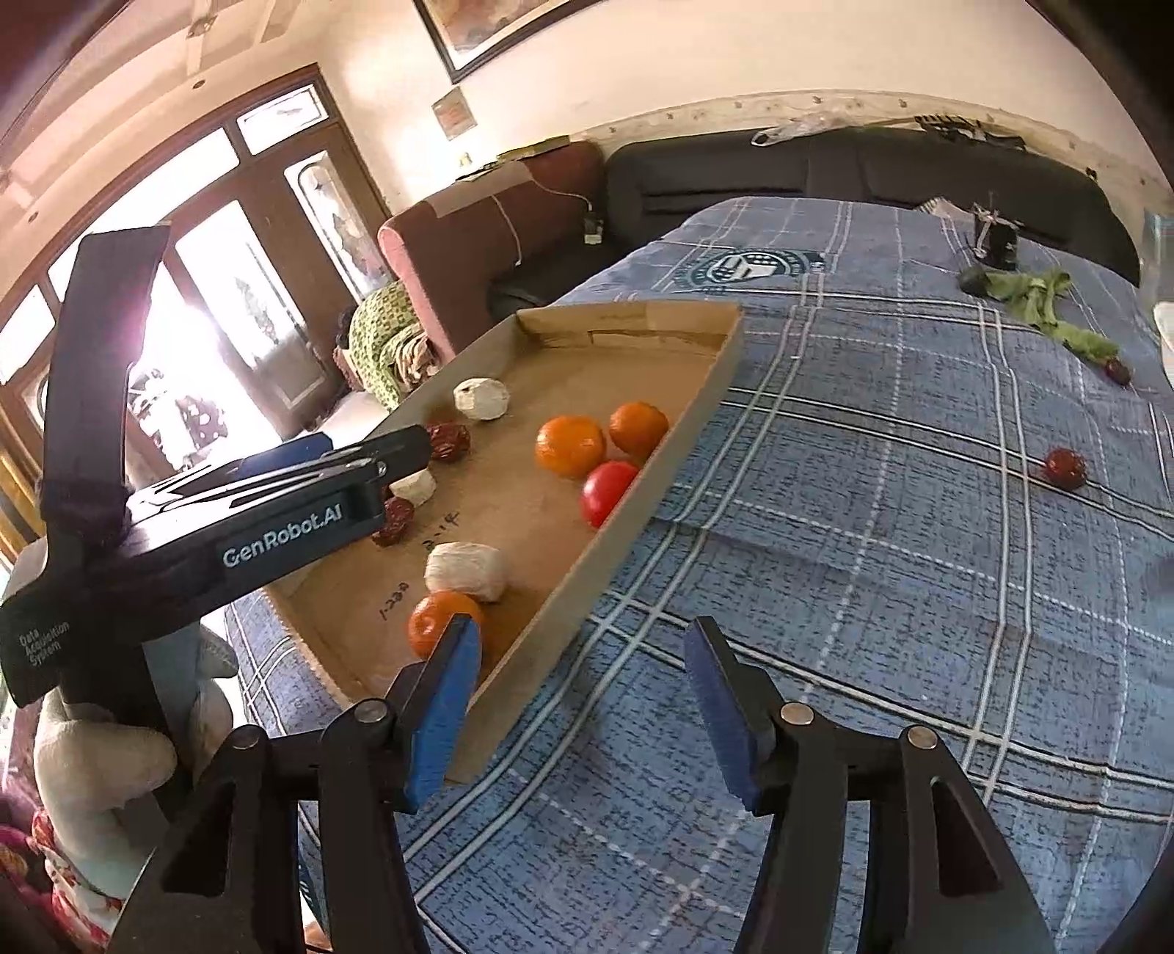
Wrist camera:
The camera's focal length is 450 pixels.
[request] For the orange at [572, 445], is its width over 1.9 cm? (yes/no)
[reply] yes
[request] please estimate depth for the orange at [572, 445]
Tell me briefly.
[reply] 21.8 cm or so.
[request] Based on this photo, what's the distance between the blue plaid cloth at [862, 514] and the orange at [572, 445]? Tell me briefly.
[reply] My estimate is 14.1 cm.
